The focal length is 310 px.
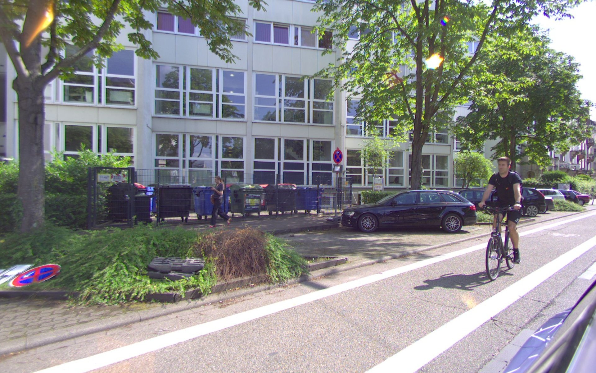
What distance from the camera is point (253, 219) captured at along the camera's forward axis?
12.8 metres

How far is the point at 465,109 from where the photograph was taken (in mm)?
32076

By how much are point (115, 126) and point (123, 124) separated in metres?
0.40

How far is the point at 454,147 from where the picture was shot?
27347mm

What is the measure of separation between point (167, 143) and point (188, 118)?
18.1 ft

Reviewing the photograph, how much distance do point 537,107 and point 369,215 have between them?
16381 mm

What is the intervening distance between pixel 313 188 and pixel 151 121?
9.61 meters

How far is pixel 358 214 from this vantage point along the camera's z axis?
10.5 meters

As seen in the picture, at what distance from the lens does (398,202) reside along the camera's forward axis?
10493mm

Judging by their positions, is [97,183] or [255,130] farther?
[255,130]

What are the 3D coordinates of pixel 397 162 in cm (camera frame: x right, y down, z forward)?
(875, -164, 2595)

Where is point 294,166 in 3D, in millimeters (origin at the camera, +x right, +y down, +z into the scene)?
(20, -952, 18782)

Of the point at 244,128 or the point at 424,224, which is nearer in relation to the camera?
the point at 424,224

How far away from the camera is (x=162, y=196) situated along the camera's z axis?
10728 mm

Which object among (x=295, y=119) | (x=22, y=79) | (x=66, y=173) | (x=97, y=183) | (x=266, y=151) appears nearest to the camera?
(x=22, y=79)

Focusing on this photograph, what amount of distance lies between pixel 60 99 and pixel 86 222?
848 centimetres

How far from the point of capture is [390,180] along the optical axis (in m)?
24.3

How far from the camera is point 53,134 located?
572 inches

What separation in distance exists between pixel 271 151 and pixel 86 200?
1437 centimetres

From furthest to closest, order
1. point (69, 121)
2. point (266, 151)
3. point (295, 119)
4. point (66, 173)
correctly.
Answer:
point (266, 151)
point (295, 119)
point (69, 121)
point (66, 173)

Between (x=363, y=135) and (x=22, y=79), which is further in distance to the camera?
(x=363, y=135)

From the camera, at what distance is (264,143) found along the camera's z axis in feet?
74.6

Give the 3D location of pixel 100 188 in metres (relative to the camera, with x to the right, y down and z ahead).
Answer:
(-6.60, 0.17, 10.49)
